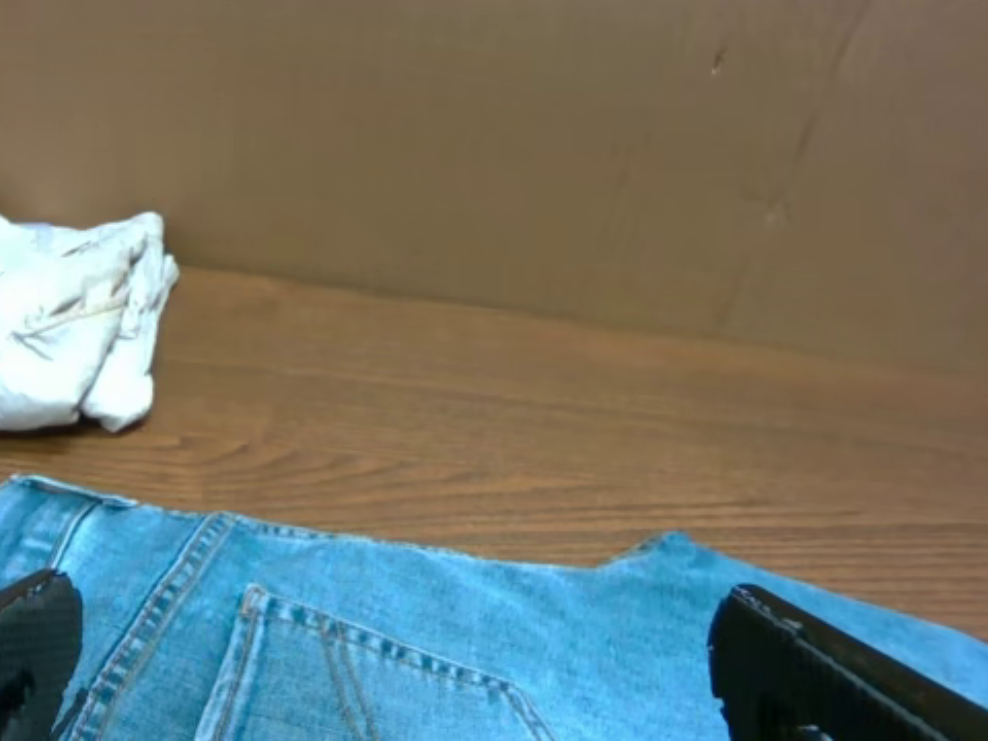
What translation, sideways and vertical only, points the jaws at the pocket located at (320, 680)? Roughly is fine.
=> 0.03 m left / 0.14 m down
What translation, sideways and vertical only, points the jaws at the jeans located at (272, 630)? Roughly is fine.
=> 0.05 m left / 0.14 m down
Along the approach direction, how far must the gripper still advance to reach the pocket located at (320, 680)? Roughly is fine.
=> around 0.11 m
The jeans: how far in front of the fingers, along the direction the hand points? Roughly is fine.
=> around 0.13 m
